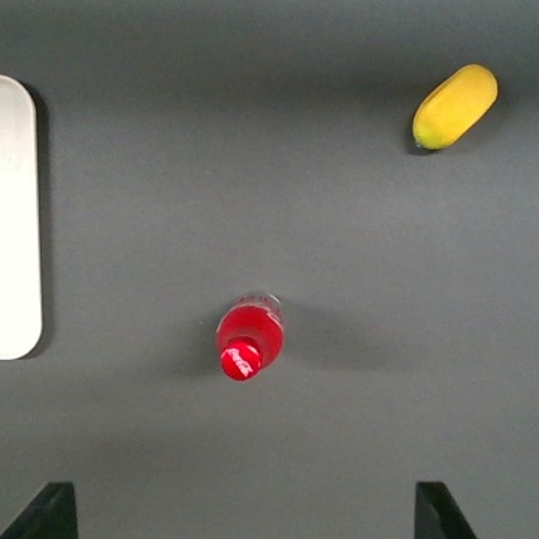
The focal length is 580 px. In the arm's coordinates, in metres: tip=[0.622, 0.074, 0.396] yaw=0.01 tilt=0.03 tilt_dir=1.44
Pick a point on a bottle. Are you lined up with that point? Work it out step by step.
Bottle: pixel (250, 335)
Where the gripper would land: (261, 343)
Offset right in the picture ≈ -0.008 m
Offset up in the picture ≈ 0.005 m
Picture right, in the arm's axes = (cos(yaw), sin(yaw)) = (cos(0.01), sin(0.01)) = (1.000, 0.010)
Picture up, in the arm's axes = (-sin(yaw), cos(yaw)) = (-0.010, 1.000)
Move = offset right * picture right + offset up * picture up = -0.008 * (1.000, 0.010) + 0.005 * (-0.010, 1.000) = (-0.008, 0.005) m
Target = tip + move = (0.622, 0.074) + (-0.008, 0.005) = (0.614, 0.079) m
Length of the move = sqrt((-0.008)^2 + 0.005^2) = 0.009 m
Lined up (within 0.02 m)? 0.009 < 0.02, so yes
